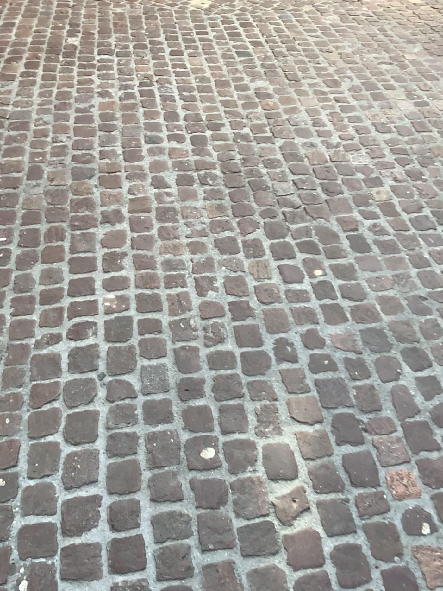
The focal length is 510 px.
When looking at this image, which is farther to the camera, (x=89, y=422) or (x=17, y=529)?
(x=89, y=422)

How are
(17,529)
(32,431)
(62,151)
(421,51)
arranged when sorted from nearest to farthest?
(17,529) < (32,431) < (62,151) < (421,51)

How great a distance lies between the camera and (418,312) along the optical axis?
1808mm

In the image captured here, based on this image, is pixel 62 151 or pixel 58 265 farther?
pixel 62 151

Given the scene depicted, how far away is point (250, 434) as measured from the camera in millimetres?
1457

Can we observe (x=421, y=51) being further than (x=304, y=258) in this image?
Yes

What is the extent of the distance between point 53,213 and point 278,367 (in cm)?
109

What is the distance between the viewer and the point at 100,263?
1.86 metres

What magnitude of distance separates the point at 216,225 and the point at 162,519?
1145 mm

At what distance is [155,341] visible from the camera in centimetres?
165

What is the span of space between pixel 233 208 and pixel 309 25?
2182mm

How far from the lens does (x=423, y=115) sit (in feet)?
9.03

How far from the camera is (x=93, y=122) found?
2.46m

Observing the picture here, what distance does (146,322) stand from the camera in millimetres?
1698

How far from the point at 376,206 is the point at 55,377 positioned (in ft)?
4.86

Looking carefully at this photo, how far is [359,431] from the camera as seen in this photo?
1.48m

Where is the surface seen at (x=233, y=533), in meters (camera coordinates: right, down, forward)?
(0.03, 0.60, 1.28)

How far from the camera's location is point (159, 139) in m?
2.42

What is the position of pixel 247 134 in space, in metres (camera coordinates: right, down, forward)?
(0.13, -0.80, 2.52)

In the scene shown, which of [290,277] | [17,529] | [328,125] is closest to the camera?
[17,529]

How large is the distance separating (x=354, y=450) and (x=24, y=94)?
234cm

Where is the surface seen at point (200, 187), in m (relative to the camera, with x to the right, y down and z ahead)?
(-0.09, -0.47, 2.20)

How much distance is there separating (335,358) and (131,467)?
2.37 feet
